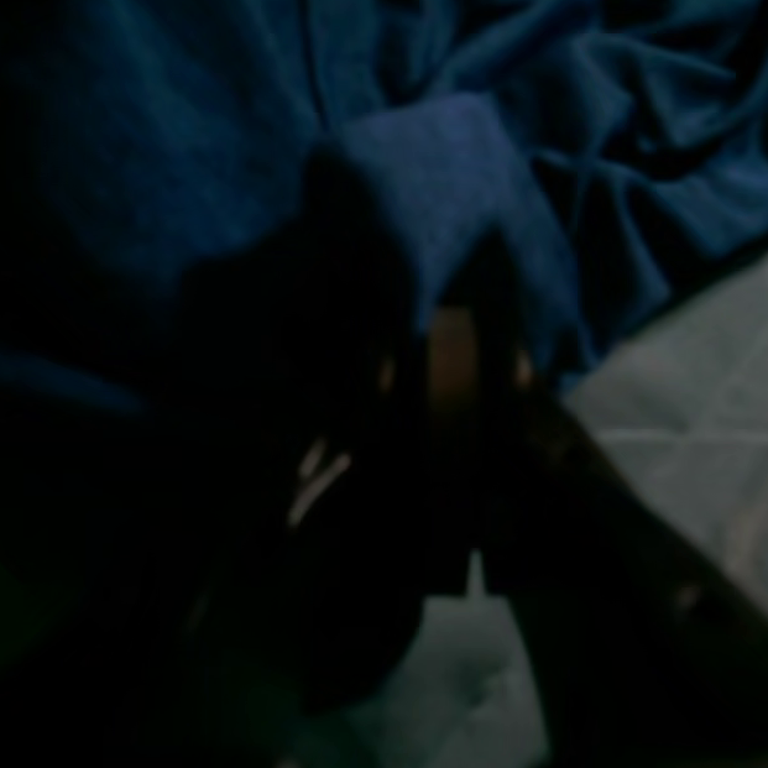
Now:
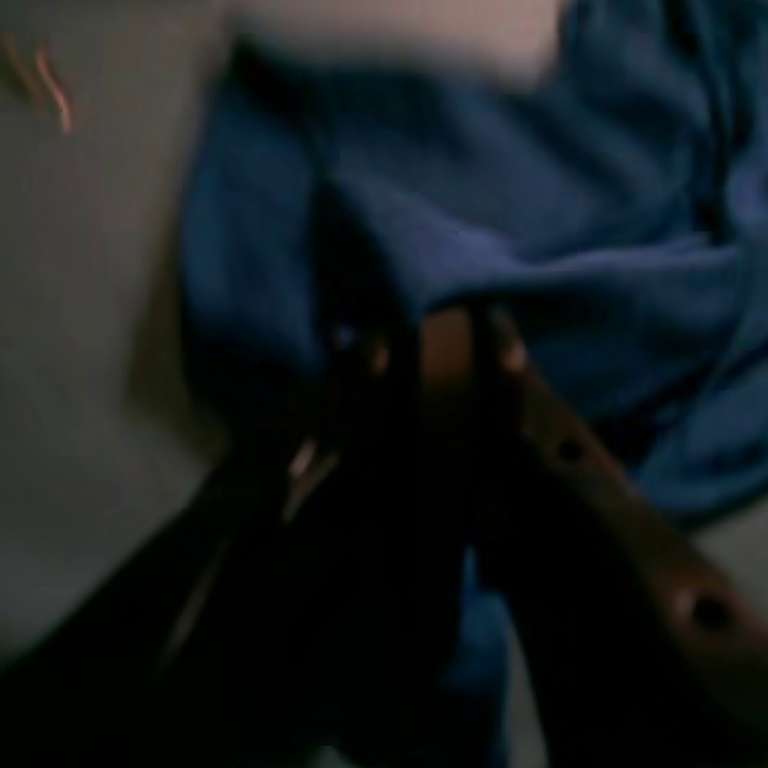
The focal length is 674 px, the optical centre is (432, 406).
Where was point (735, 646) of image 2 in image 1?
on the gripper
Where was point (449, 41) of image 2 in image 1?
out of view
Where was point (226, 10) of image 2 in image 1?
out of view
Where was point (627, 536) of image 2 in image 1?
on the gripper
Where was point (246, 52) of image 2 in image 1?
out of view
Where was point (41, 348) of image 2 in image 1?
out of view
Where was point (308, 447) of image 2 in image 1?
on the gripper
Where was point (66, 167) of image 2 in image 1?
out of view
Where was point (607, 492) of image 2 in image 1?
on the gripper
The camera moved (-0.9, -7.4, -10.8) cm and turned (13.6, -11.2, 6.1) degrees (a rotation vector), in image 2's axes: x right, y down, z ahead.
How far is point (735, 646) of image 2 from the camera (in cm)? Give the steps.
In image 1: it moves with the camera, so can't triangulate
Depth ≈ 5.8 cm
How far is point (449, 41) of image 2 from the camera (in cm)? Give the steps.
In image 1: out of view, so can't triangulate
Depth ≈ 36.5 cm
